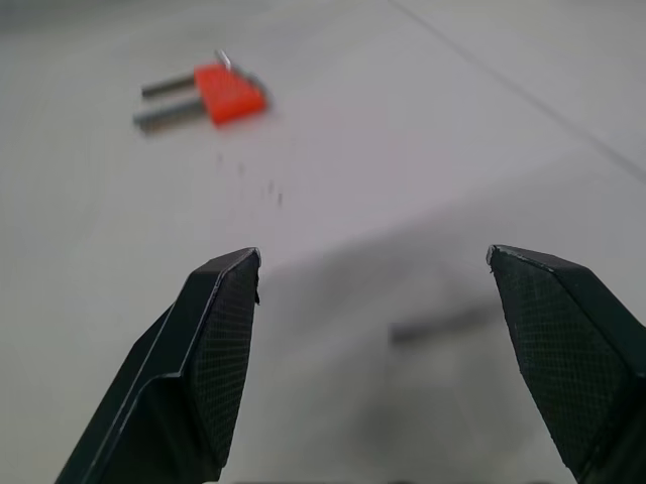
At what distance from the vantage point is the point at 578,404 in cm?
6.7

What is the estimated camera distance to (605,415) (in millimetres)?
61

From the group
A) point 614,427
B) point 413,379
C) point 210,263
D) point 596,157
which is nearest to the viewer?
point 614,427

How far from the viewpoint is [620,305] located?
0.219ft

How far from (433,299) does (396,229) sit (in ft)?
0.113

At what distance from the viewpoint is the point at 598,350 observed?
6.3cm

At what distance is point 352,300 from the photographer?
0.461ft

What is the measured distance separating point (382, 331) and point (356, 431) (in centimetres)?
3.5

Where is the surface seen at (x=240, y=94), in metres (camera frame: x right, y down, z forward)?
(-0.040, -0.075, 0.204)

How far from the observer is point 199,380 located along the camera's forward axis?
0.062 meters

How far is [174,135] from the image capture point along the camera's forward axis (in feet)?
0.650

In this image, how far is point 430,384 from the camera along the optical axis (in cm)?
12.0

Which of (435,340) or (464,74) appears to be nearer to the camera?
(435,340)

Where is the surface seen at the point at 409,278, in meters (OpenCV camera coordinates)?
(0.033, 0.014, 0.147)

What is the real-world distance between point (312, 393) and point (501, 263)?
62 millimetres

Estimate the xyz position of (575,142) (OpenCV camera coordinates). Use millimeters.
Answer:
(129, -49, 200)

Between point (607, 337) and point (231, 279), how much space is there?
6.5 cm

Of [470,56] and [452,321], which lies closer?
[452,321]

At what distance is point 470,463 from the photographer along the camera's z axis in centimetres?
9.8

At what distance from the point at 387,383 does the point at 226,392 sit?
0.063 meters

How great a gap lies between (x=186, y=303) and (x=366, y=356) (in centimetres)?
7.4

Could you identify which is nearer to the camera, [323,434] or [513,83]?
[323,434]

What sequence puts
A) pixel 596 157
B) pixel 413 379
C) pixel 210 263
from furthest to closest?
pixel 596 157 > pixel 413 379 > pixel 210 263
